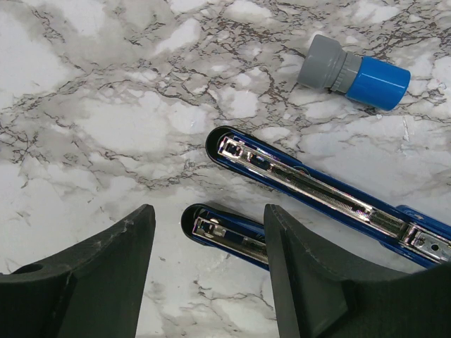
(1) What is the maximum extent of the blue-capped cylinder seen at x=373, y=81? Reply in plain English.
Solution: Roughly 6.4 centimeters.
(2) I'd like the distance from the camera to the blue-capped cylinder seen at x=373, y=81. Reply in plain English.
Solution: Depth: 18.7 centimeters.
